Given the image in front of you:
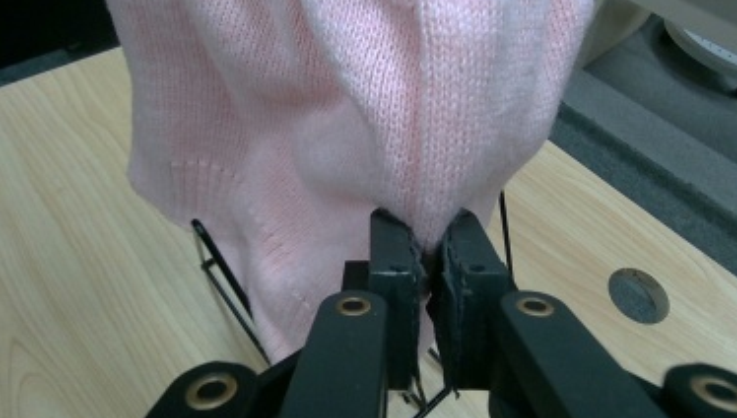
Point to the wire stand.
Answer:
(229,280)

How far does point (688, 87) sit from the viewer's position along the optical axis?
1431 mm

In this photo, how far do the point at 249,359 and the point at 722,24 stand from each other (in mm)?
1314

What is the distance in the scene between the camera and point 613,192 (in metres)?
0.402

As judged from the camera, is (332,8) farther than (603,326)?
No

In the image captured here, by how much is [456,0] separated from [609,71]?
1680 mm

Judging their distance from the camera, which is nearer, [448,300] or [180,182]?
[448,300]

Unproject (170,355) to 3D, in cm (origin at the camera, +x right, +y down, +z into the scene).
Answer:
(-13.8, 10.2, 30.2)

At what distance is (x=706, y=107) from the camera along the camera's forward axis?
137.7 cm

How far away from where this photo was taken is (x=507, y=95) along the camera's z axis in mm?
86

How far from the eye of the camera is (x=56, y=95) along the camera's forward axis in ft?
1.455

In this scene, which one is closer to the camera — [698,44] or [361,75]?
[361,75]

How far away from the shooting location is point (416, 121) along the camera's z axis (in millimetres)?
84

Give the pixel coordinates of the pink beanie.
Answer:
(359, 103)

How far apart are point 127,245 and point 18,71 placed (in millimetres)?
1292

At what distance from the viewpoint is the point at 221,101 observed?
0.149 m

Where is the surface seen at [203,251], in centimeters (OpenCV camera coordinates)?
(-13.1, 3.4, 34.7)

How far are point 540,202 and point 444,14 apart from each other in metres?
0.351

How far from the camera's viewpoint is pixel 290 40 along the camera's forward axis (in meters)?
0.102
